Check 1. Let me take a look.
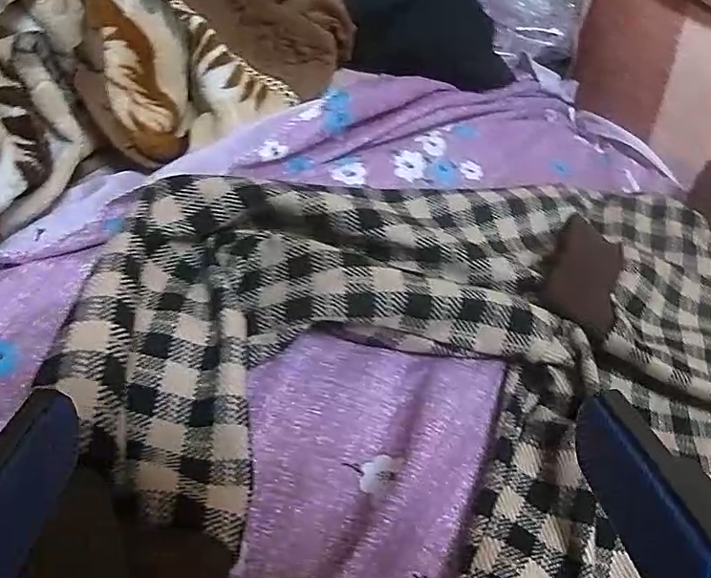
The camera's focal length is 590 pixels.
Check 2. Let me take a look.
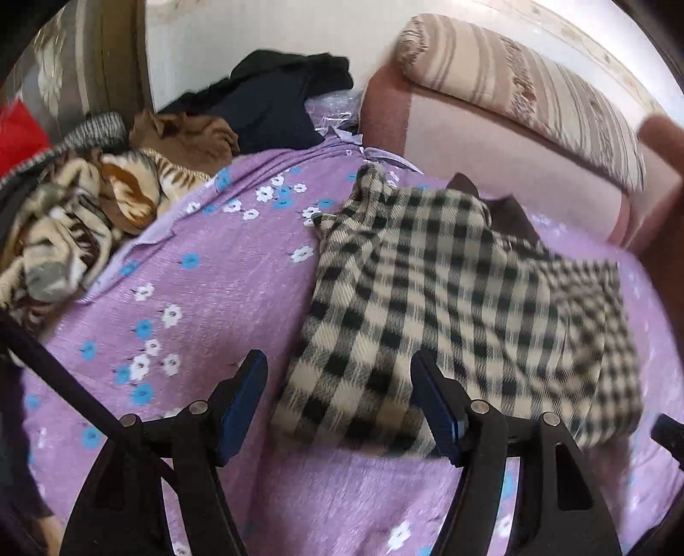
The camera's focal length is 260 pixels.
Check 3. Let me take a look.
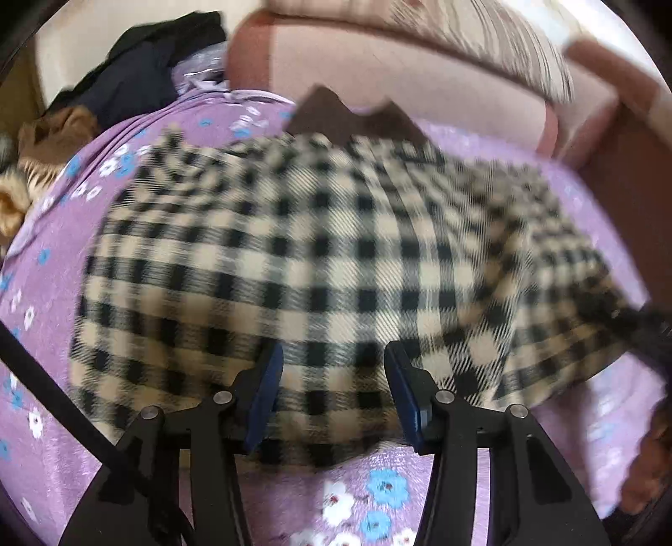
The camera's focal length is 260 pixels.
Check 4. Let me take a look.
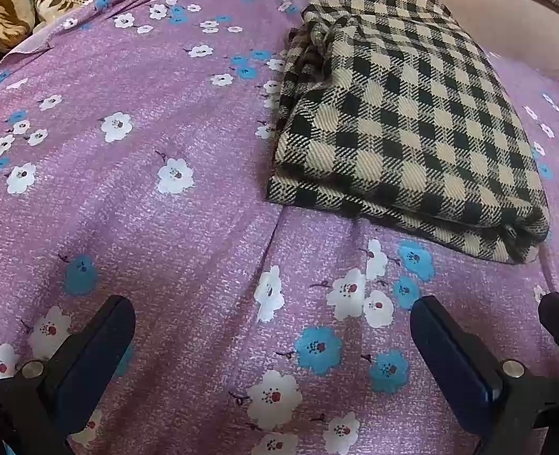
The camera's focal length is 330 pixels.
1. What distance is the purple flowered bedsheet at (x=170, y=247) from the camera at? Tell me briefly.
Roughly 6.4 inches from the viewpoint.
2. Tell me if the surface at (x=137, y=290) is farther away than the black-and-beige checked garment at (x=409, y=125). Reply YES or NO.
NO
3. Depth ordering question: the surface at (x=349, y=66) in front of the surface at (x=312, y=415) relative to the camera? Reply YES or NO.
NO
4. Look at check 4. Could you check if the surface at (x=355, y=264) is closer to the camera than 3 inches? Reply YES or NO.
NO
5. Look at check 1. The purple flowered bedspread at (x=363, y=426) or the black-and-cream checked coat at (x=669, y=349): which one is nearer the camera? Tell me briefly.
The purple flowered bedspread, by the look of it.
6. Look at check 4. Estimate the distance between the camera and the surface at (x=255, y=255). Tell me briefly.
6.6 inches.
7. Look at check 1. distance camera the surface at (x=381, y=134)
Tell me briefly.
16.6 inches or so.
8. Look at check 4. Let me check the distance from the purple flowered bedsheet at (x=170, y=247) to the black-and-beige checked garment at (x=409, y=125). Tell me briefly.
Close to 6.2 inches.
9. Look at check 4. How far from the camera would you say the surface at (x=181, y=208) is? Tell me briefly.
It's about 7.0 inches away.
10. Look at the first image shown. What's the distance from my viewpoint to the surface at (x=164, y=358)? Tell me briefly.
Approximately 9.2 inches.
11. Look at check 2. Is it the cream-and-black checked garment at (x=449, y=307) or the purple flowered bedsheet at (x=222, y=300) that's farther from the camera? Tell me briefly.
the purple flowered bedsheet
